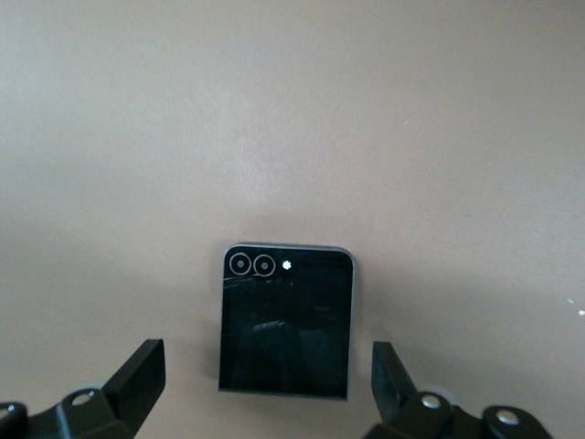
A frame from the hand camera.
how far to the square black folded phone located at x=285, y=320 from gripper tips in each direction
Roughly is fine. Tell me briefly.

Move 1cm right, 0cm up and 3cm forward.

